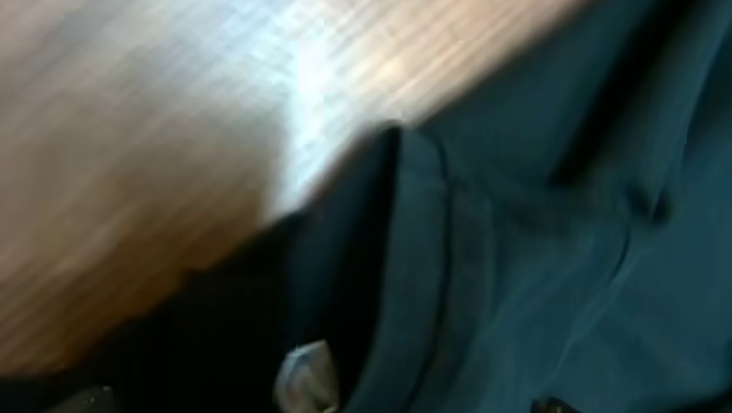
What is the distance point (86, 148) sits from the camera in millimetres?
144

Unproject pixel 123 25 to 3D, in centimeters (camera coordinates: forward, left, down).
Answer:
(14.3, 6.7, -5.0)

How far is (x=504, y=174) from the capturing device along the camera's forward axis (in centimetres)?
17.4

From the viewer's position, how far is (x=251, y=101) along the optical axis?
0.506ft

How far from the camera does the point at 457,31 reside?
167mm

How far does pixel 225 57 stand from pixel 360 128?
4.5 cm

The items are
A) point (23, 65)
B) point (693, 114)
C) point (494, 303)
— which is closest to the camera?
point (23, 65)

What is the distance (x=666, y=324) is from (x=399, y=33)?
5.47 inches

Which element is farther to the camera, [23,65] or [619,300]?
[619,300]

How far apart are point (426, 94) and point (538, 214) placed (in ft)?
0.170

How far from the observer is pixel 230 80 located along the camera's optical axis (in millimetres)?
152

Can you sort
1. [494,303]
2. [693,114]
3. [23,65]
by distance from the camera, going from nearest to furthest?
[23,65], [494,303], [693,114]

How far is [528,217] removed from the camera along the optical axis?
170 mm

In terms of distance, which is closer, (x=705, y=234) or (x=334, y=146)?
(x=334, y=146)

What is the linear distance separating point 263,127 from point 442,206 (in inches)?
2.35

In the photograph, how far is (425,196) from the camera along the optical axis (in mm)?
163

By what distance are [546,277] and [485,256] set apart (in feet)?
0.075

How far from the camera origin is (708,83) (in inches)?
7.36

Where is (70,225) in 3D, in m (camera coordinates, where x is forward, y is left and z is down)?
(0.145, 0.085, 0.006)

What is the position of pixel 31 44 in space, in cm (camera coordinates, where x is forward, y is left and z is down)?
(13.8, 9.1, -4.4)

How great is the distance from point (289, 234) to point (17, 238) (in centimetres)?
7.8

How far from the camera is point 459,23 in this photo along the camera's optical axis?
167mm
